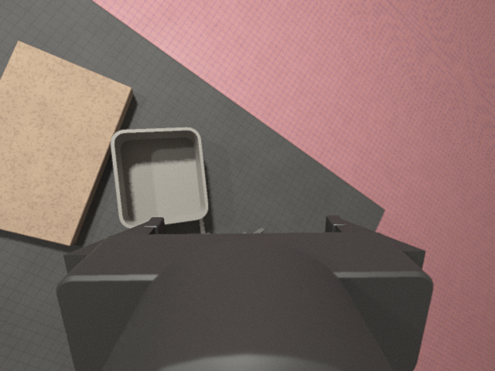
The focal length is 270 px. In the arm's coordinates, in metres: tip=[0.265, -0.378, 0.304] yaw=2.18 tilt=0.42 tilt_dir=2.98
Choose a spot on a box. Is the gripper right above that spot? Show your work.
Box: pixel (53, 142)
Spot straight below the gripper: (199, 206)
Gap right in the picture: about -0.174 m
Gap up in the picture: about 0.082 m
Picture right, in the arm's axes = (cos(yaw), sin(yaw)) = (cos(2.18), sin(2.18)) = (-0.572, 0.820)
Picture up, in the arm's axes = (-sin(yaw), cos(yaw)) = (-0.820, -0.572)
Move = gap right * picture right + gap up * picture up = -0.174 * (-0.572, 0.820) + 0.082 * (-0.820, -0.572) = (0.032, -0.190) m
New position = tip + move = (0.265, -0.378) + (0.032, -0.190) = (0.297, -0.568) m
Length of the move = sqrt(0.032^2 + (-0.190)^2) = 0.193 m
Lined up (within 0.02 m)? 0.193 >= 0.02, so no
